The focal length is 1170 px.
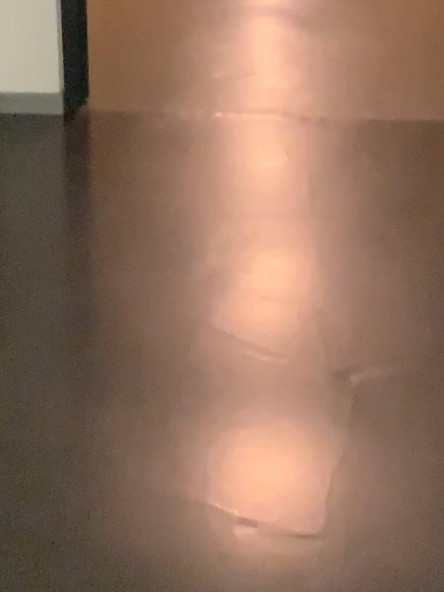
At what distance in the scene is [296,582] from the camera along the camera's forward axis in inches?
82.5

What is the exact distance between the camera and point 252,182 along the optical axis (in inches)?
145

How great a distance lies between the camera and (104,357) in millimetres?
2749

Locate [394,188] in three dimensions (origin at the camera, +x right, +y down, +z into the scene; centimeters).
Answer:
(54, -34, 366)

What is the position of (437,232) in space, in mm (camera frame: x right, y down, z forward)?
(622, -185, 3381)

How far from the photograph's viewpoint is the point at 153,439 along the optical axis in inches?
96.8

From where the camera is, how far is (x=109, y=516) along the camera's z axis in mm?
2245

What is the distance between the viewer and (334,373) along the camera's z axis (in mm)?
2696

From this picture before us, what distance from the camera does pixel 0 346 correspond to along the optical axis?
109 inches

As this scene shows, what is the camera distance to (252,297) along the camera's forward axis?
3.02m

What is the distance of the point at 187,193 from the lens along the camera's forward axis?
11.8 ft
